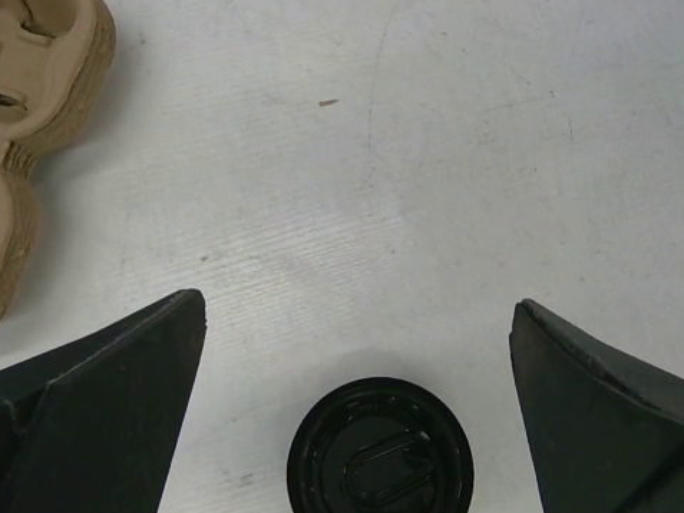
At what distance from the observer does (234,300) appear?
338mm

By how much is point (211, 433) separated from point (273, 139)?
0.178m

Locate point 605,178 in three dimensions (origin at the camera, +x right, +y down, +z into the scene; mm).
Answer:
(169, -50, 350)

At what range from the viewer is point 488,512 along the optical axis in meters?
0.324

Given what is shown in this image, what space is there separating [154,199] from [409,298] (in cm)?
16.5

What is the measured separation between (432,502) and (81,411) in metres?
0.225

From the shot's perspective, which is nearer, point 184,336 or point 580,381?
point 580,381

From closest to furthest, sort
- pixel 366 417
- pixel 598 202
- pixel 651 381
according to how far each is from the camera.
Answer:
pixel 651 381
pixel 366 417
pixel 598 202

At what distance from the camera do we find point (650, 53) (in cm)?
36.2

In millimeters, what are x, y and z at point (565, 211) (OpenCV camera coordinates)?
(141, -28, 347)

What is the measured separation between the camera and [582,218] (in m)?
0.346

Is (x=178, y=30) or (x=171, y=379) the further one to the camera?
(x=178, y=30)

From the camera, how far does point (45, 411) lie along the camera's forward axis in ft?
0.269

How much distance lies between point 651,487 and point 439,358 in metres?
0.266

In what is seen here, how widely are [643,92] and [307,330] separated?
268mm

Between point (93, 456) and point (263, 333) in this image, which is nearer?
point (93, 456)

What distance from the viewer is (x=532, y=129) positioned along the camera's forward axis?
0.354 m

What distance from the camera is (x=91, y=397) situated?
0.310 ft

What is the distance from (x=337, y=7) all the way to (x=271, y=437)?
0.887 feet

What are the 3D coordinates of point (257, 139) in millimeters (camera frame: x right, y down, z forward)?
(-52, -72, 350)

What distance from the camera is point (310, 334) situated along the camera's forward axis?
336 millimetres

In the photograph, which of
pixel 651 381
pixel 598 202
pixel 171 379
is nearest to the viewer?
pixel 651 381

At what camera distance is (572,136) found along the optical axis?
353mm
